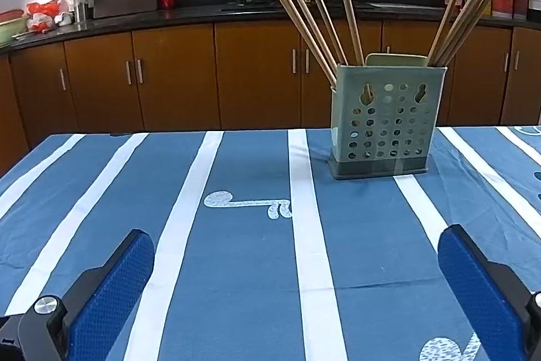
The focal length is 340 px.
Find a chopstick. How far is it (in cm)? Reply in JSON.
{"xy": [431, 55], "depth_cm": 36.8}
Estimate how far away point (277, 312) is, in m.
0.238
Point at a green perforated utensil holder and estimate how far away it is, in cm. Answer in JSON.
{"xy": [385, 103], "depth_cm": 38.8}
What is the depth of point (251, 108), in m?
1.579
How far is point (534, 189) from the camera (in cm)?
38.1
